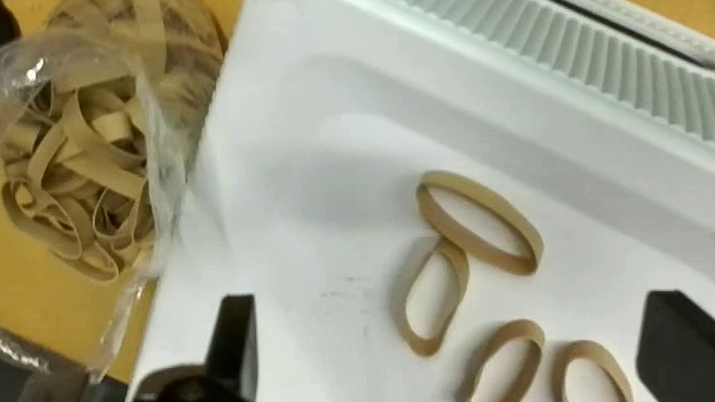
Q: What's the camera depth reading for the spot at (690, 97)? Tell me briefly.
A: 28.5 cm or so.
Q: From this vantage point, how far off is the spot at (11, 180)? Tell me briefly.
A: I'd say 34.8 cm.
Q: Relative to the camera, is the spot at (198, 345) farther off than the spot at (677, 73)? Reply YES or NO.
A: YES
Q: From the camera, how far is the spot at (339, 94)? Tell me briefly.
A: 27.9 cm or so.
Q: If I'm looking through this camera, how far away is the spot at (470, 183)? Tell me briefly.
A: Approximately 27.7 cm.
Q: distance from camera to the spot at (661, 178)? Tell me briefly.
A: 25.2 cm, roughly.
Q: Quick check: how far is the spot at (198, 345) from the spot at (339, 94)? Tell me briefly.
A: Around 15.7 cm.
